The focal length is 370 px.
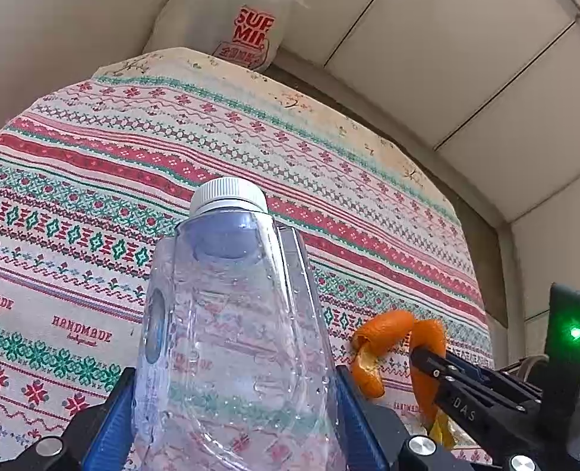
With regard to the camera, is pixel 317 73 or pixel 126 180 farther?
pixel 317 73

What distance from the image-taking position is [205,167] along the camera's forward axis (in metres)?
0.331

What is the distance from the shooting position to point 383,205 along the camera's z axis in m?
0.439

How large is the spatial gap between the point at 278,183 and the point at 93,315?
21.8 centimetres

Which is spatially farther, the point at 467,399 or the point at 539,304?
the point at 539,304

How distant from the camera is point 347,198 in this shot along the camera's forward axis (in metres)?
0.409

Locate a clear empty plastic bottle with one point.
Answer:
(237, 426)

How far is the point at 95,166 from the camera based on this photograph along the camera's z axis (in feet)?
0.896

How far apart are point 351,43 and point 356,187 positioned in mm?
642

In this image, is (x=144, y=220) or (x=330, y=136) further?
(x=330, y=136)

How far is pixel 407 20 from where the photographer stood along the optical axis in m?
0.779

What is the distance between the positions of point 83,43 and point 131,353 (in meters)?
0.542

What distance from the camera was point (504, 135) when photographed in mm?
929

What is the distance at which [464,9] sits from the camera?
2.311 feet

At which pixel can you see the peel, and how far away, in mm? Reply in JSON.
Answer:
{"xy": [380, 348], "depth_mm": 307}

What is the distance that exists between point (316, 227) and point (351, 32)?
73.1cm

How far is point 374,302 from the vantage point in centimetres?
34.8

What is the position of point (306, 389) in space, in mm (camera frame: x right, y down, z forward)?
(5, 42, 94)

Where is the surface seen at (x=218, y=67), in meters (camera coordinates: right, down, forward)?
(-0.084, -0.218, 0.430)
